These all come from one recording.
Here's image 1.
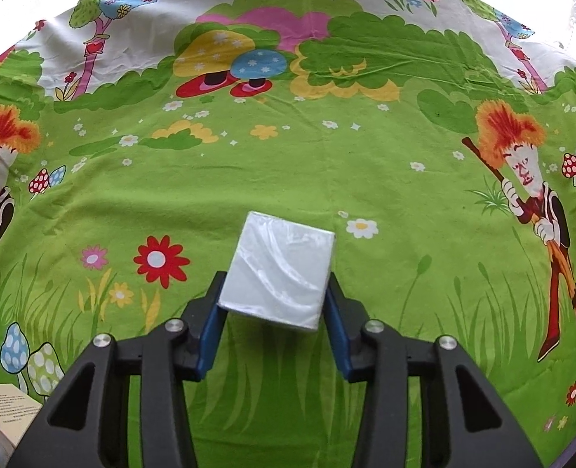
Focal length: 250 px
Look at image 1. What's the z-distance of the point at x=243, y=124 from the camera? 7.5 inches from the camera.
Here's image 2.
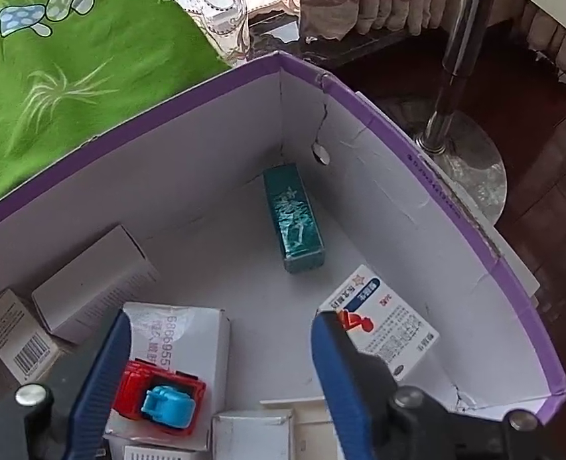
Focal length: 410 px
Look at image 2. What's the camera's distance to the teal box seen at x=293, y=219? 10.7 inches or so.
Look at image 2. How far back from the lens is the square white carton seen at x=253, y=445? Maybe 8.1 inches.
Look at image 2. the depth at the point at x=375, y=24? Maybe 37.5 inches.
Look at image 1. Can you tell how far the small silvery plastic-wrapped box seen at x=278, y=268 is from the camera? I'd estimate 4.0 inches.
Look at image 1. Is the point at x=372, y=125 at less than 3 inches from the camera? No.
